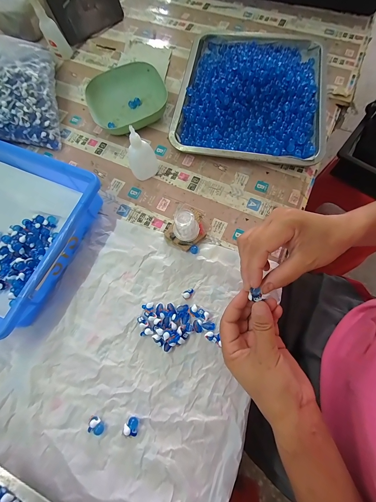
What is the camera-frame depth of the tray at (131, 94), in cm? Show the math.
Edge pixels: (90, 113), (164, 83)
Real size across the line of sight: about 15.5 cm
Size in the image = sqrt((164 - 90)^2 + (113 - 83)^2) = 80 px
Focal length: about 220 px
Distance from the camera = focal length * real size / size in the image = 220 * 15.5 / 80 = 42.6 cm
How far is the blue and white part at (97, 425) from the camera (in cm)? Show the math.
Edge pixels: (99, 418), (93, 434)
Real size across the line of sight: about 2.1 cm
Size in the image = sqrt((99 - 93)^2 + (434 - 418)^2) = 17 px
Distance from the camera = focal length * real size / size in the image = 220 * 2.1 / 17 = 27.2 cm
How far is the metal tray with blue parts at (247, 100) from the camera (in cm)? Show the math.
Edge pixels: (177, 102), (325, 101)
Real size across the line of sight: about 27.7 cm
Size in the image = sqrt((325 - 177)^2 + (102 - 101)^2) = 148 px
Distance from the camera = focal length * real size / size in the image = 220 * 27.7 / 148 = 41.2 cm
